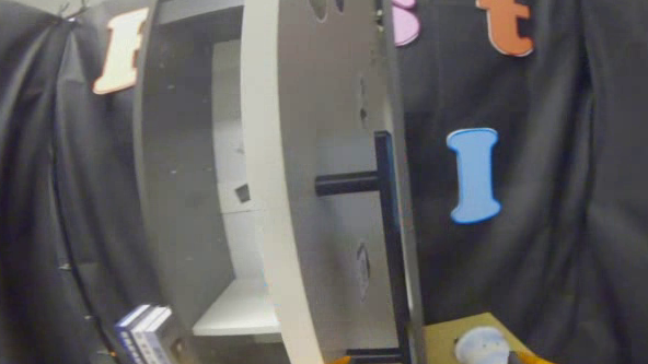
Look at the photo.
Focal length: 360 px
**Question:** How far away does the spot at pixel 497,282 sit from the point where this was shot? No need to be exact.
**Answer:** That's 41 inches.

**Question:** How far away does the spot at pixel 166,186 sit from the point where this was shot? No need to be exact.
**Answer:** That's 22 inches.

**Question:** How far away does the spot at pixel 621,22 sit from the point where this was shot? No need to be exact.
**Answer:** That's 31 inches.

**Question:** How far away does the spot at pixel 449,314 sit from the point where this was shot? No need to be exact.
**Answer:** That's 41 inches.

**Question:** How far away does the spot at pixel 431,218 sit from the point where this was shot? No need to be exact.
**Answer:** That's 40 inches.

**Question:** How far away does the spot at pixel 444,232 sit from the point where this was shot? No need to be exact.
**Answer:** That's 41 inches.

